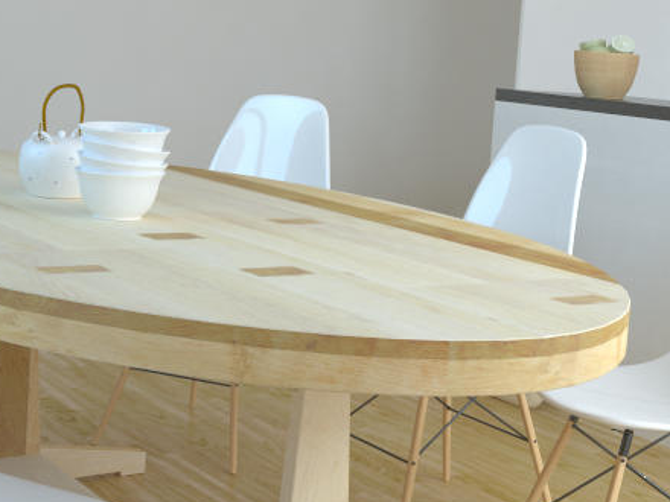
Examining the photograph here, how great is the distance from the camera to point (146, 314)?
1.60m

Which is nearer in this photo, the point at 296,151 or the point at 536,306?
the point at 536,306

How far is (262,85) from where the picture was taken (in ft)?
21.0

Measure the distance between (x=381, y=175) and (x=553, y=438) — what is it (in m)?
3.25

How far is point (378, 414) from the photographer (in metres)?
3.92

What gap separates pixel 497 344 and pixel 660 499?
74.8 inches

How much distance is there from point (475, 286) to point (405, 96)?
16.5 ft

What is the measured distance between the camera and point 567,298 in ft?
6.04

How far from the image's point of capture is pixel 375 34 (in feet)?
22.0

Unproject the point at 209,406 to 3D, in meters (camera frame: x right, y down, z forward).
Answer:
(-0.35, 0.44, 3.92)

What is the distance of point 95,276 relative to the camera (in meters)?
1.80

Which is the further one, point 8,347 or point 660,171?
point 660,171

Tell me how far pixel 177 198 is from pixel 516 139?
90 centimetres

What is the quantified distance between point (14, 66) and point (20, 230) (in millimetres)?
3781

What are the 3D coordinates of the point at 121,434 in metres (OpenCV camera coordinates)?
(-0.55, 0.47, 3.62)

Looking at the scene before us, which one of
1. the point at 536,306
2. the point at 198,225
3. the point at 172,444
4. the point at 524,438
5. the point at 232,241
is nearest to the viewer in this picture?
the point at 536,306

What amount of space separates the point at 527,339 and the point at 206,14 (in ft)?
15.9

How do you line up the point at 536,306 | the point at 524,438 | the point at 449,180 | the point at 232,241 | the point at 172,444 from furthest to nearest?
1. the point at 449,180
2. the point at 172,444
3. the point at 524,438
4. the point at 232,241
5. the point at 536,306

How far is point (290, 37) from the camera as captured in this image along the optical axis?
644 cm

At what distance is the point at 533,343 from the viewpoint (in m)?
1.58

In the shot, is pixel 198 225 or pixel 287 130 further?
pixel 287 130

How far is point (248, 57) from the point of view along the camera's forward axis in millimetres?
6341

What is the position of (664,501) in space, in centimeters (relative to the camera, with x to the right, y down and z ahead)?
(81, 62, 327)
